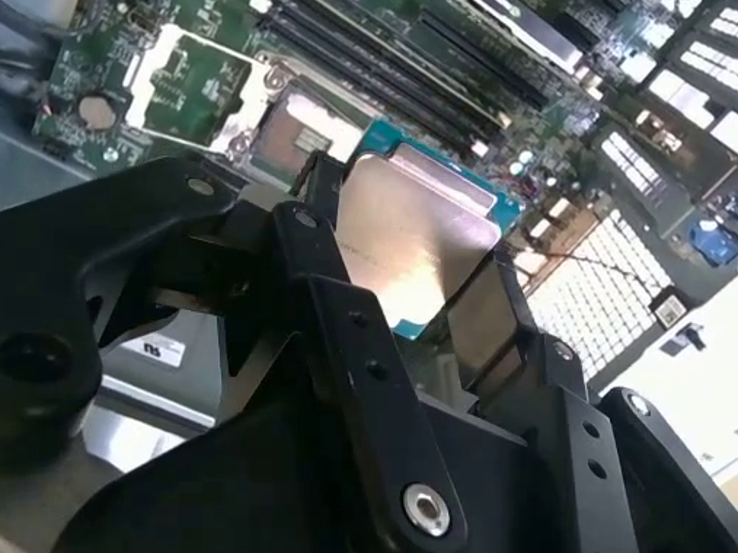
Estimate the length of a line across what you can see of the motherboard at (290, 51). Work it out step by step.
Real span ~ 33.5 cm
Opposite edges: (61, 51), (655, 51)
Span in pixels = 655 - 61 = 594 px
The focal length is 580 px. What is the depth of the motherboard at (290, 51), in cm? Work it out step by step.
Distance = focal length * real span / span in pixels = 580 * 33.5 / 594 = 32.7 cm
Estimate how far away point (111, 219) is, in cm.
8.5
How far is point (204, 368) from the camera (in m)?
0.29
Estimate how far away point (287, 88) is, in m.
0.33
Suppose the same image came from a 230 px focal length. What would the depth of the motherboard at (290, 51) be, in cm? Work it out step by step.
Distance = focal length * real span / span in pixels = 230 * 33.5 / 594 = 13.0 cm
